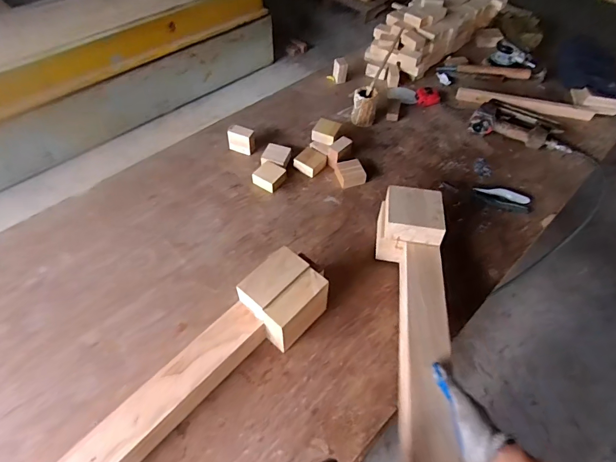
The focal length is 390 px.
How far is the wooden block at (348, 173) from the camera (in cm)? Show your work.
Endpoints: (336, 176), (364, 169)
Real span ≈ 7.3 cm
Span in the image = √((364 − 336)² + (176 − 169)²) = 29 px
Depth = focal length × real span / span in the image = 390 × 7.3 / 29 = 98.2 cm
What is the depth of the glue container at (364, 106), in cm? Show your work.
Endpoints: (367, 86), (361, 127)
Real span ≈ 11.1 cm
Span in the image = √((367 − 361)² + (127 − 86)²) = 41 px
Depth = focal length × real span / span in the image = 390 × 11.1 / 41 = 105.6 cm
